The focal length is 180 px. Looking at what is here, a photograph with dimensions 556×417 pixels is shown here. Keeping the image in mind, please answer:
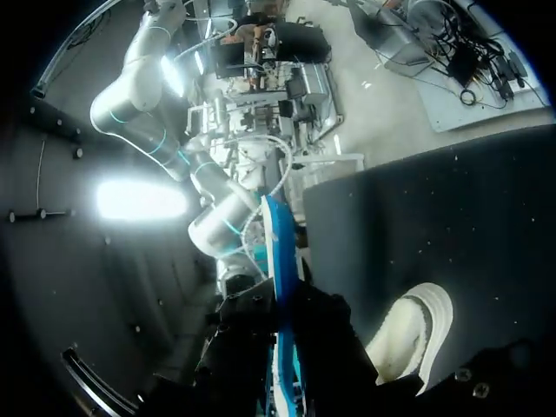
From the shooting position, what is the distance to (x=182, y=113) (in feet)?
13.812

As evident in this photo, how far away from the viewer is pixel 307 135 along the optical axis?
2397mm

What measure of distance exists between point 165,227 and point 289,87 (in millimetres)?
3702

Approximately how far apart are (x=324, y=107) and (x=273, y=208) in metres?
1.940

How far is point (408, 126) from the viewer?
0.792 meters

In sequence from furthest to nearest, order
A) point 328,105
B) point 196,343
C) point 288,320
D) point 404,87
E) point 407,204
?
1. point 196,343
2. point 328,105
3. point 404,87
4. point 407,204
5. point 288,320

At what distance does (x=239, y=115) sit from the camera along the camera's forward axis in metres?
3.321

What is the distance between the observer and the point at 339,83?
136.4 centimetres

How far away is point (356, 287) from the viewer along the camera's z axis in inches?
13.86

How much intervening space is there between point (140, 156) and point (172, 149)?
342.4 cm

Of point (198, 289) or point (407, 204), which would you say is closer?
point (407, 204)

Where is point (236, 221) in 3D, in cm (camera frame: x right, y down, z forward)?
(-10.1, 1.7, 39.1)

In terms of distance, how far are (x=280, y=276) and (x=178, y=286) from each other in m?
4.526

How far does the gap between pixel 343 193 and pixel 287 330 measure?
1.059 feet

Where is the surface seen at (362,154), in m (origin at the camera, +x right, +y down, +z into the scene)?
(0.646, -0.488, 1.341)

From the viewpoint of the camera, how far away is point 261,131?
3.479 m

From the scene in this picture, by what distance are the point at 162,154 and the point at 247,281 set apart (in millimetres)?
418

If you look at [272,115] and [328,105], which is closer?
[328,105]

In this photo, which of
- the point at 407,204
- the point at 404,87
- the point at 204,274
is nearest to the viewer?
the point at 407,204

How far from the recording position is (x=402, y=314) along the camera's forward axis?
145mm

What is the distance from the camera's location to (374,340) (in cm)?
17.3

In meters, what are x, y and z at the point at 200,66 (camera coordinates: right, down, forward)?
(-2.407, -4.282, 3.602)

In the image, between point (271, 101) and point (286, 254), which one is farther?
point (271, 101)
